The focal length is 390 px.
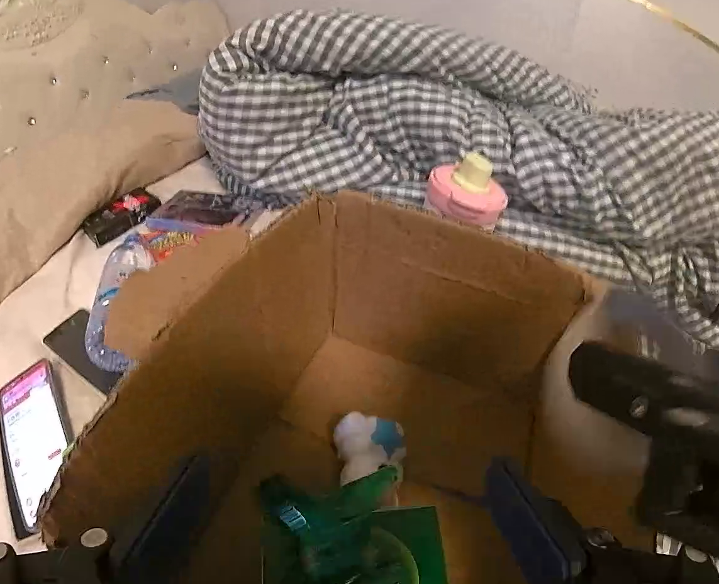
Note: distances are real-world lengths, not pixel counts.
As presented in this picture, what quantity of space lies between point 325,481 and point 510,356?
171 millimetres

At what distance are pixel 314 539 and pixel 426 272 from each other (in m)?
0.193

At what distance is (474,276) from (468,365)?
8.8cm

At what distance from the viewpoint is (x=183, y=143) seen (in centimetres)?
63.2

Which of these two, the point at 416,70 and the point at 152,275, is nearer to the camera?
the point at 152,275

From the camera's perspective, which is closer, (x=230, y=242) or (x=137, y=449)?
(x=137, y=449)

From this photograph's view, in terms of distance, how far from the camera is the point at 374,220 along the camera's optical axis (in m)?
0.268

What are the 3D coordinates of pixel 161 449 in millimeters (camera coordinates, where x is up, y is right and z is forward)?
(-74, -97, 160)

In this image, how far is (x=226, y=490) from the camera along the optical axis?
23.2cm

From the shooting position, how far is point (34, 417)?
243mm

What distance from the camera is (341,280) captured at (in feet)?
1.029

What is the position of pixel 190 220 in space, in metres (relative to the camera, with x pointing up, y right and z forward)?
(0.101, -0.221, 0.475)

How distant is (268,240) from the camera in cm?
22.5

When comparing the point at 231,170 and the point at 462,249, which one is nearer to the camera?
the point at 462,249

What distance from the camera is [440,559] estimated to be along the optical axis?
148mm

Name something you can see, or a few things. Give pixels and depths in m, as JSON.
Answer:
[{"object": "green wrapper", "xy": [326, 527], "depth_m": 0.154}, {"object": "cardboard box", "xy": [424, 275], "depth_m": 0.279}]

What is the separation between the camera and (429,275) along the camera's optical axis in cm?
27.8

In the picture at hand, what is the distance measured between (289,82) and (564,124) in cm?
34.9
